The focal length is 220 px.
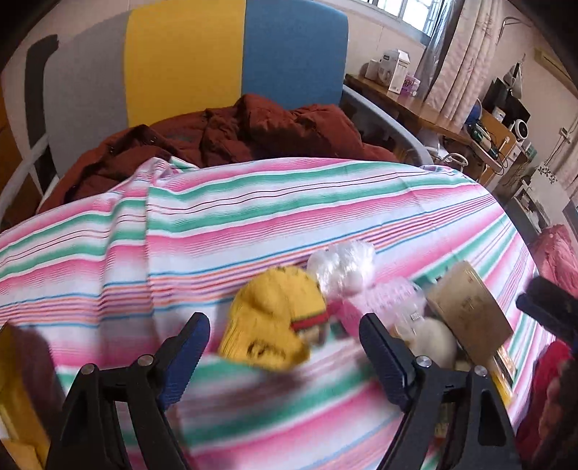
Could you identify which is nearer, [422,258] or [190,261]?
[190,261]

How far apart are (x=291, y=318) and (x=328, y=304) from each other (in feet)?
0.214

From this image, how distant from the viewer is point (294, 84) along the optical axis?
63.7 centimetres

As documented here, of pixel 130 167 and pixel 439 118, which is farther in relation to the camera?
pixel 439 118

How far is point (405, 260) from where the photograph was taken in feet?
0.751

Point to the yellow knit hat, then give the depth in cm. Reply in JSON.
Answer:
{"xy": [271, 318], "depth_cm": 12.4}

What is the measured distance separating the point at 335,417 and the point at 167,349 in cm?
13.3

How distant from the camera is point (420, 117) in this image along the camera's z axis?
2.052 ft

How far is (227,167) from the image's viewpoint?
26.9 cm

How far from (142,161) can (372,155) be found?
0.431m

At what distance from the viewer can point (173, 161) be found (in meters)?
0.285

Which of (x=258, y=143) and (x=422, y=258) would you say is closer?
(x=422, y=258)

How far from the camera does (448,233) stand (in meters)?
0.278

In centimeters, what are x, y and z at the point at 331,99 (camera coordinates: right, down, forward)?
(16.0, -50.9, 71.3)

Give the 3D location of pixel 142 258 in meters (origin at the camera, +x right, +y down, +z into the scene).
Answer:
(-0.130, 0.019, 0.168)

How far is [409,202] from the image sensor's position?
0.292 m

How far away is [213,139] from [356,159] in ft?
1.123

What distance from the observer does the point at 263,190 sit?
0.250m
